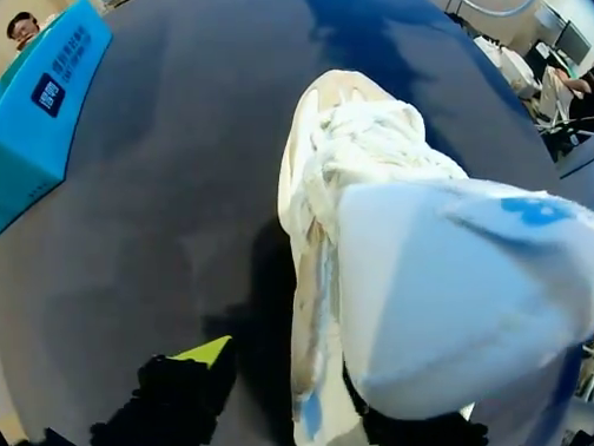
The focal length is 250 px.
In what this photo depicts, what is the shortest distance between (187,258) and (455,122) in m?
0.286

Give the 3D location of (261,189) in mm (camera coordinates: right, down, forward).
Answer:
(-28, -26, 190)

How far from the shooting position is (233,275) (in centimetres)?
17.4

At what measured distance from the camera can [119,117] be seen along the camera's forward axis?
220mm

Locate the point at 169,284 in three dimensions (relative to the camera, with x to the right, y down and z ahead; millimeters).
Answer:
(-100, 47, 172)

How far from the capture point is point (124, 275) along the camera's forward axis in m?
0.174

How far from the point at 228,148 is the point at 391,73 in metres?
0.193

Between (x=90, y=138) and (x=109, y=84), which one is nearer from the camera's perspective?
(x=90, y=138)

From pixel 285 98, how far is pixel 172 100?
0.401 feet

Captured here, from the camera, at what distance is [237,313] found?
0.548 ft

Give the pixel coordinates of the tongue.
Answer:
[470, 287]

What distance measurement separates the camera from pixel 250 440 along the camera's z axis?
13.8 cm

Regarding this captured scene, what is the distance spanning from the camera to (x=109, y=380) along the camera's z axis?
0.147m

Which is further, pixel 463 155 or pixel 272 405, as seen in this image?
pixel 463 155

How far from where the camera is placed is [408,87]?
0.719ft

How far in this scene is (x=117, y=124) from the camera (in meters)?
0.217

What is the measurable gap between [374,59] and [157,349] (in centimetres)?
35.8

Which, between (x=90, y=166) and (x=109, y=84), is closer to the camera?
(x=90, y=166)
